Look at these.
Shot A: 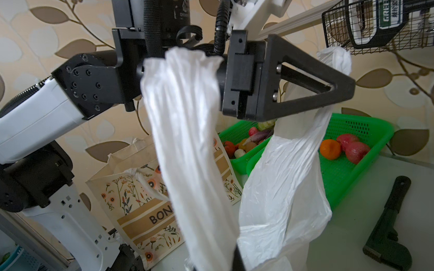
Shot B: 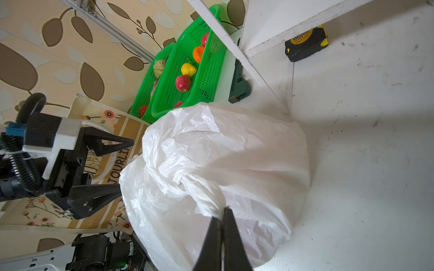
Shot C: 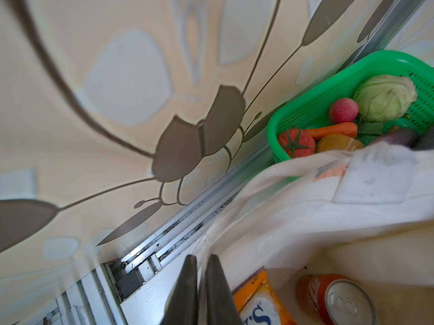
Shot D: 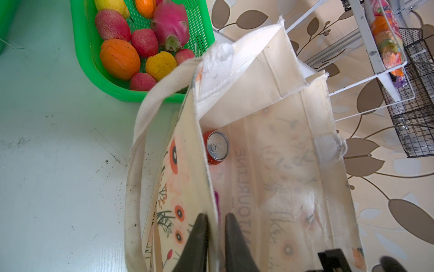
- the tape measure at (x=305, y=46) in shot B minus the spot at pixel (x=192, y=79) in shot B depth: -13.0 inches.
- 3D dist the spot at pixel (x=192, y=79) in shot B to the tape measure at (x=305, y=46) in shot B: 17.2 inches.
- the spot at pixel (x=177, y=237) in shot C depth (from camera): 14.9 inches.
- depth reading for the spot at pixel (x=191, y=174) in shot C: 12.0 inches.
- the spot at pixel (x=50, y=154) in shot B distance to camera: 8.0 inches.
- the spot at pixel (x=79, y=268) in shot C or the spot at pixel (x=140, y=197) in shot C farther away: The spot at pixel (x=79, y=268) in shot C.
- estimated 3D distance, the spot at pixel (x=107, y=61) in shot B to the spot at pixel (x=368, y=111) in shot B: 37.1 inches.
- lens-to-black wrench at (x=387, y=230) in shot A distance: 13.8 inches.
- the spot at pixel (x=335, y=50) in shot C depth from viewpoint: 13.2 inches.
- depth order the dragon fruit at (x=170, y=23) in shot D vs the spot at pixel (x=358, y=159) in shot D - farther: The spot at pixel (x=358, y=159) in shot D.
